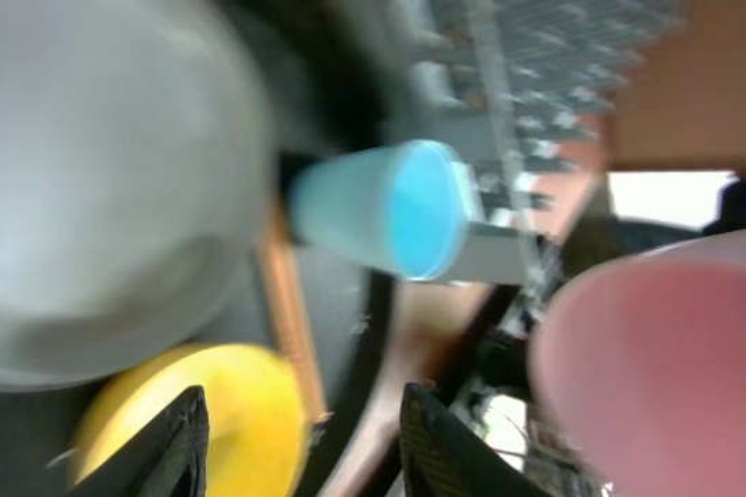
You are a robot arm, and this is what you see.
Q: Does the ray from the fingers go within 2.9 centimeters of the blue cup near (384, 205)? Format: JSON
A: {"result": false}
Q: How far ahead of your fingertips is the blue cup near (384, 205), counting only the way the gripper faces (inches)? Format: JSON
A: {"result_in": 5.5}
